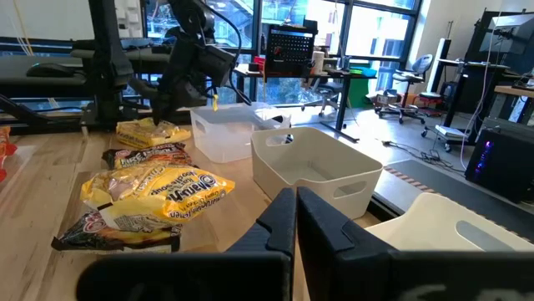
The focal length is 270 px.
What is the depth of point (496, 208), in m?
2.122
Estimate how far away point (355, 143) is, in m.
3.271
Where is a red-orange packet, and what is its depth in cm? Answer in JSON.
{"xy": [8, 147], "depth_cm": 46.3}
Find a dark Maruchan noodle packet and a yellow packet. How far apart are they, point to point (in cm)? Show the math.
Dark Maruchan noodle packet: pixel (89, 237), depth ≈ 27.1 cm
Yellow packet: pixel (148, 196), depth ≈ 27.2 cm
Offset in the image plane ≈ 7.3 cm
Depth offset = 27.2 − 27.1 = 0.1 cm
Distance = √(offset in the image plane² + depth offset²) = √(7.3² + 0.1²) = 7.3 cm
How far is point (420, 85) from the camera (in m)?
4.864
